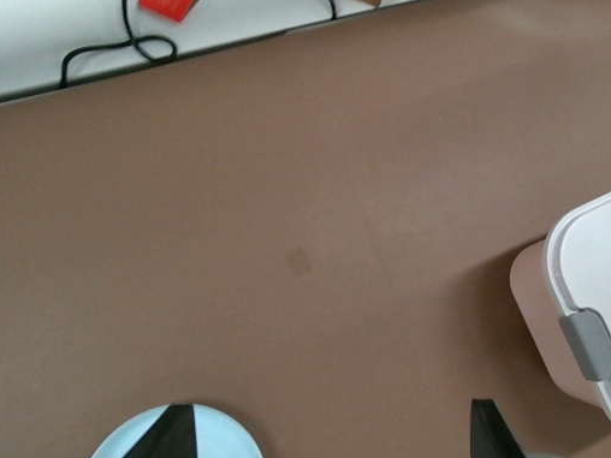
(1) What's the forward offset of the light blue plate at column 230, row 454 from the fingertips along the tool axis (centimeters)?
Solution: Something like 31.4 centimeters.
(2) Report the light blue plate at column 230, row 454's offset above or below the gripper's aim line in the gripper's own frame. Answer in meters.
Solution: It's 0.202 meters down.
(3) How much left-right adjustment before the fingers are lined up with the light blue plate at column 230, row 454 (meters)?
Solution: Approximately 0.135 meters to the left.
